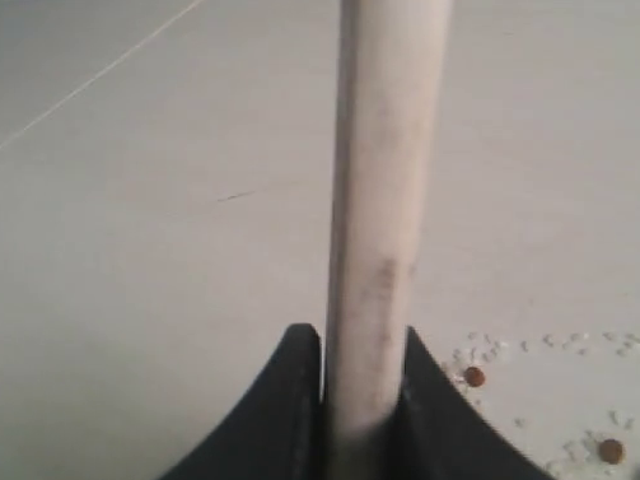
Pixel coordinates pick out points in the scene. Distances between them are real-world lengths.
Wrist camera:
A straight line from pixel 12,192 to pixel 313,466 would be 20.8 inches long.
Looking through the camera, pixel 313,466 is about 4.0 inches away.
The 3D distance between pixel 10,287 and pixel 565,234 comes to 14.0 inches.
